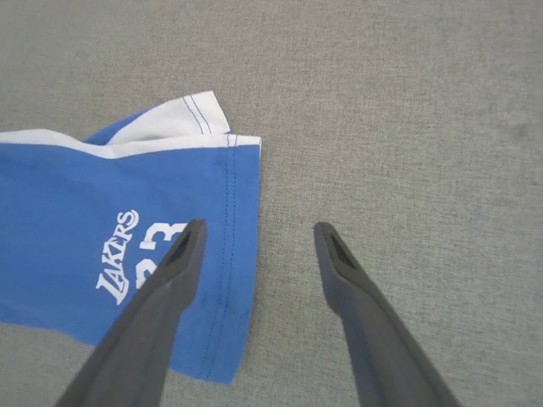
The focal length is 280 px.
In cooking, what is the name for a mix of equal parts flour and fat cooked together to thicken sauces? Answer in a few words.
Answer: A roux
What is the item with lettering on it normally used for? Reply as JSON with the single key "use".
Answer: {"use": "wearing as clothing"}
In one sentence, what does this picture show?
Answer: A blue and white Lakers garment lies partly folded on a grey woven surface, with two dark gripper fingers in the foreground.
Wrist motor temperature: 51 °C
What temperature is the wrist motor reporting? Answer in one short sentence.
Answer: The wrist motor is at 51 °C.
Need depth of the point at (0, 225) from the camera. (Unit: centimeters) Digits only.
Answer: 16.1
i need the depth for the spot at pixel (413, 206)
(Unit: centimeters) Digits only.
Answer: 14.9
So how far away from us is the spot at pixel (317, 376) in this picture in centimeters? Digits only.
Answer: 14.2
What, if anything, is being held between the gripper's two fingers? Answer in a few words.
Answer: Nothing, it's empty
